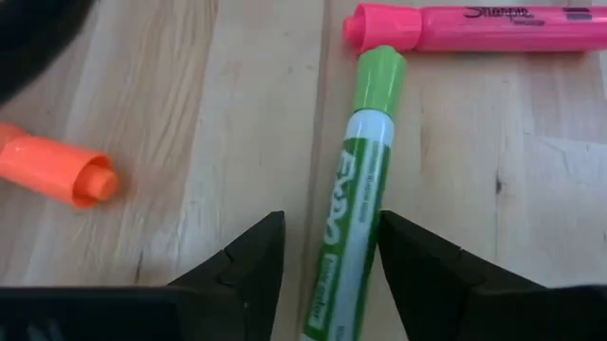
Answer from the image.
Where is the green cap @ [382, 62] left-right relative to the gripper fingers, and how far in inches? Digits only. Positive means right. +0.5
Where is the pink marker @ [429, 28] left-right relative to the gripper fingers, and how far in inches? Digits only. Count right as positive. +1.2
Where is the orange marker @ [64, 170] left-right relative to the gripper fingers, and how far in inches? Digits only. Use signs: + is right. -2.9
Along the gripper's forward direction, how far do the fingertips have left to the pink marker @ [429, 28] in inches? Digits only. 0.5
up/down in my cam frame to face the green cap @ [382, 62] up
What vertical jog, in the tool frame, puts the fingertips in line with the green marker @ [334, 320] in inches? Digits only. Count up as positive. -0.4
